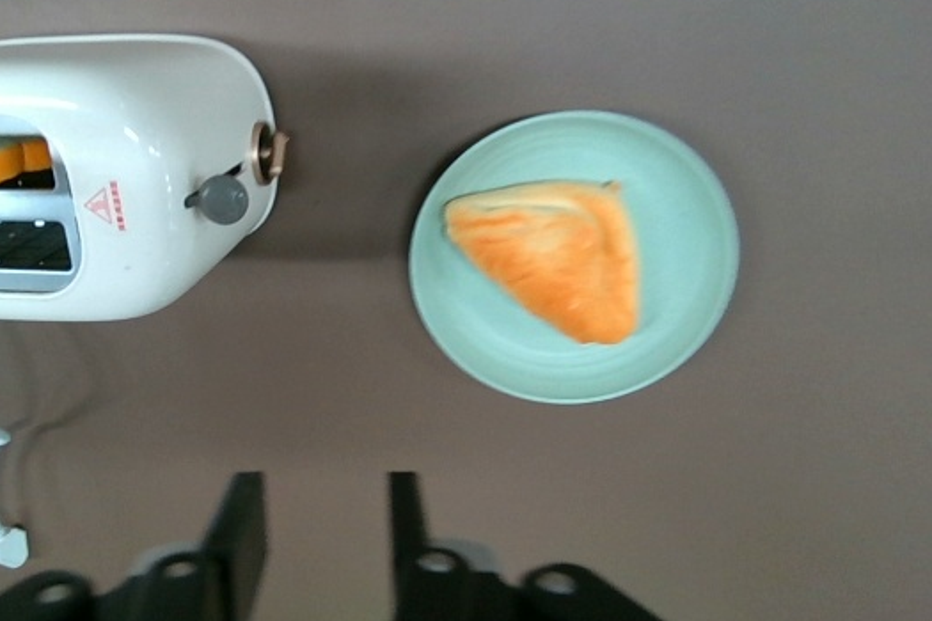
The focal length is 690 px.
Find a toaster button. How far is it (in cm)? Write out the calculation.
Location: (224, 199)
Edges: (204, 183), (240, 219)
Apparent size = √((240 − 204)² + (219 − 183)²) = 51 px
True size ≈ 2.4 cm
Depth = focal length × true size ÷ apparent size = 690 × 2.4 ÷ 51 = 32.5 cm
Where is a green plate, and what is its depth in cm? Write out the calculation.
Location: (687, 185)
Edges: (409, 258), (739, 258)
Apparent size = 739 − 409 = 330 px
True size ≈ 20.9 cm
Depth = focal length × true size ÷ apparent size = 690 × 20.9 ÷ 330 = 43.7 cm
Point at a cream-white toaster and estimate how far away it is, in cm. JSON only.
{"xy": [151, 98], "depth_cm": 32.0}
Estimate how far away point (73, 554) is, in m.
0.63
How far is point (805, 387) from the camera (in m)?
0.47
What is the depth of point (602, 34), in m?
0.41
